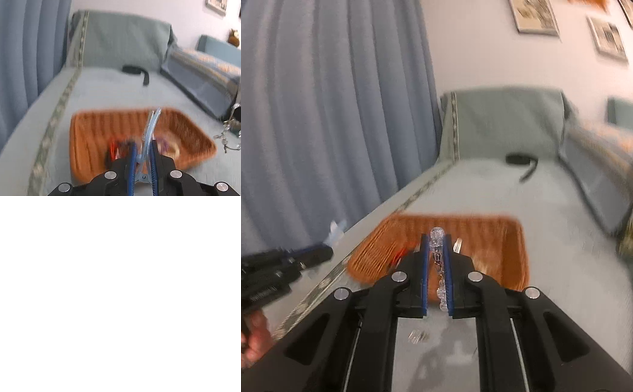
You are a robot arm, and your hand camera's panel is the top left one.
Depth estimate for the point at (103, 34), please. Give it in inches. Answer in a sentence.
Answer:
From the viewpoint of this photo, the point at (103, 34) is 41.1 in away.
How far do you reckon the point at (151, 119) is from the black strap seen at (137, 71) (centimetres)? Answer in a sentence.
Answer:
The estimated distance from the black strap seen at (137, 71) to the point at (151, 119) is 91.7 cm.
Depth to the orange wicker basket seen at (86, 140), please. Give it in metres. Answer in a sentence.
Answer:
Along the camera's viewing axis, the orange wicker basket seen at (86, 140) is 0.330 m out.
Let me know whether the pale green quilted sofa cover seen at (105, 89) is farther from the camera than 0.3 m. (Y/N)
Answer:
Y
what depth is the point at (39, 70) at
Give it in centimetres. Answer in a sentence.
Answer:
The point at (39, 70) has a depth from the camera of 69.6 cm.
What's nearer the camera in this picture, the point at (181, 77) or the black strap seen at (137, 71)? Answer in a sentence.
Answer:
Of the two, the point at (181, 77) and the black strap seen at (137, 71), the one nearest the camera is the point at (181, 77).
